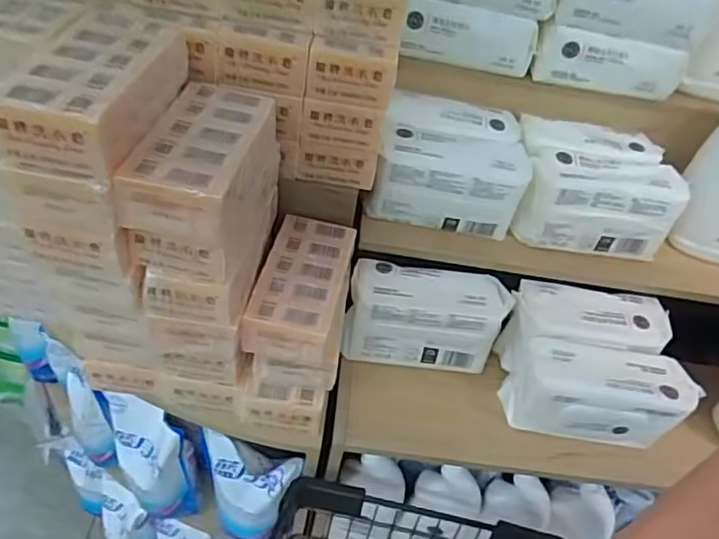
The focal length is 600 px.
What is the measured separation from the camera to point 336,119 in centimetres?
62.3

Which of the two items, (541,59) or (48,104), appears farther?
(541,59)

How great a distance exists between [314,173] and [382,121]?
0.100 metres

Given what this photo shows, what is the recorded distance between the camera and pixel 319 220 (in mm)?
703

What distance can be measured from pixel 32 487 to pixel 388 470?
0.975 meters

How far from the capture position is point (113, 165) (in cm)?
46.9

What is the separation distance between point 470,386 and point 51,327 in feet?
1.746

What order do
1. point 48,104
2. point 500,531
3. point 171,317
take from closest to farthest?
point 48,104 < point 171,317 < point 500,531

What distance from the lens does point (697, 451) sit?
0.717 m

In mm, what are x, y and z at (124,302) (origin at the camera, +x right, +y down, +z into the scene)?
(-223, 32, 572)

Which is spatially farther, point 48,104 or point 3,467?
point 3,467

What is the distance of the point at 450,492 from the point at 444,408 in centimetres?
11.7

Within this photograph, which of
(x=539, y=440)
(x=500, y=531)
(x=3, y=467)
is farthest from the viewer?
(x=3, y=467)

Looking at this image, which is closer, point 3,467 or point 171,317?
point 171,317

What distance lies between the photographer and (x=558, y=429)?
69.5 centimetres

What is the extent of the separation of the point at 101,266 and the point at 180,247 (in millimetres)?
74

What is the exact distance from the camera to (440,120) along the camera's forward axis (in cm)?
75.7

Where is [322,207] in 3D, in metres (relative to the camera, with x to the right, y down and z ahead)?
(-0.043, -0.072, 0.698)

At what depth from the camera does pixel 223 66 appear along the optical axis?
1.943ft

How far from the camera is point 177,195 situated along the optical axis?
471 mm

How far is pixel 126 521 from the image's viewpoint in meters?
0.994

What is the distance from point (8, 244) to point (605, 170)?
2.300 ft

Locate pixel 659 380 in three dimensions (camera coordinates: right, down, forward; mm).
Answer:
(343, 128, 680)
